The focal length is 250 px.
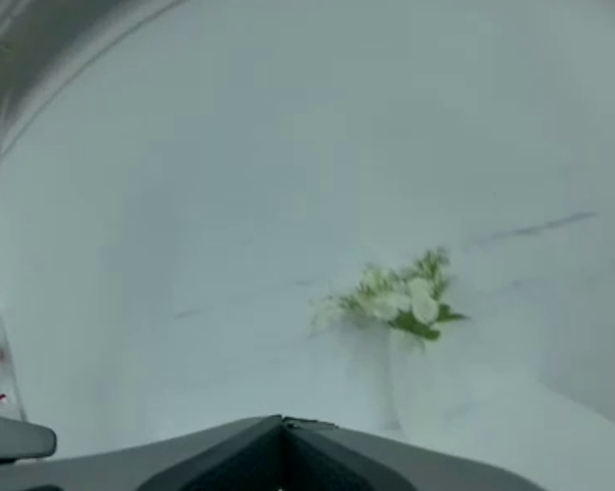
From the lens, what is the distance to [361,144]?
50.8 cm

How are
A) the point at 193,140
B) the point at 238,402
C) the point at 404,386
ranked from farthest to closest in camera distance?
the point at 193,140, the point at 238,402, the point at 404,386

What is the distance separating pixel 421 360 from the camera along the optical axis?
34.9cm

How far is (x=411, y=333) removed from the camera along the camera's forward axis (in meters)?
0.352

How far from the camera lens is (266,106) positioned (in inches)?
21.79

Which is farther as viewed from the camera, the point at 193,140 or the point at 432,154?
the point at 193,140

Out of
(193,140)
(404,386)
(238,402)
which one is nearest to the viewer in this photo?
(404,386)

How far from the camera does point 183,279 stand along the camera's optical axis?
514mm

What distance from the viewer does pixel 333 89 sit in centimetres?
53.9

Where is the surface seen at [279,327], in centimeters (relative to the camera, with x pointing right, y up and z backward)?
(-5.4, -16.0, -46.8)

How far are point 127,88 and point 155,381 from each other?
903mm

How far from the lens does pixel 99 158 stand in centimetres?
61.9

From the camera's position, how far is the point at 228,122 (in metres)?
0.560

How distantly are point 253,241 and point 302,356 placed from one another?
9.98 inches

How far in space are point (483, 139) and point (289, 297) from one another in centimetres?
53.5

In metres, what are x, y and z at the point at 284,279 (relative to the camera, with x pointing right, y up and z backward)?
(-0.045, -0.065, -0.482)

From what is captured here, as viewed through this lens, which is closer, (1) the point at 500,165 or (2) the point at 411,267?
(2) the point at 411,267

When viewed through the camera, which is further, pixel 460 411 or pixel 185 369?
pixel 185 369

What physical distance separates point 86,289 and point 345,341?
2.398ft

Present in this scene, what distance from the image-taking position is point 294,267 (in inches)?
19.04

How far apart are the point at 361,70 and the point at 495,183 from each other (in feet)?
1.249

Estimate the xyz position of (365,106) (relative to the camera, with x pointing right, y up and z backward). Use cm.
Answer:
(12.7, 30.4, -52.3)

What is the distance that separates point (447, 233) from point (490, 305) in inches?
6.50
